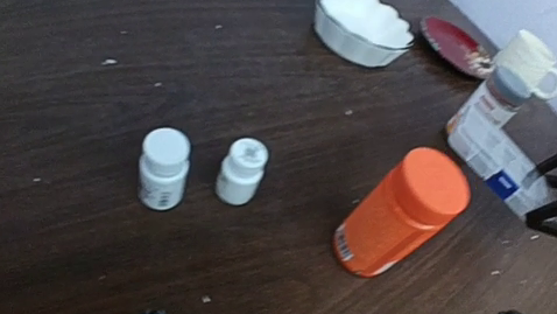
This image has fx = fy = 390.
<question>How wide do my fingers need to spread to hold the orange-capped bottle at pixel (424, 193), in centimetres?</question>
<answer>roughly 5.0 cm</answer>
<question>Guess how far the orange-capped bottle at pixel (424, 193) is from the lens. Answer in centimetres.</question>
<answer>23.3 cm.</answer>
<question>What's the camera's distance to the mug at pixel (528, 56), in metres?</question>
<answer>I'd say 0.623 m.</answer>
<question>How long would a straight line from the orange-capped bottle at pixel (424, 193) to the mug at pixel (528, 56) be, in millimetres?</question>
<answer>Roughly 520 mm in a straight line.</answer>
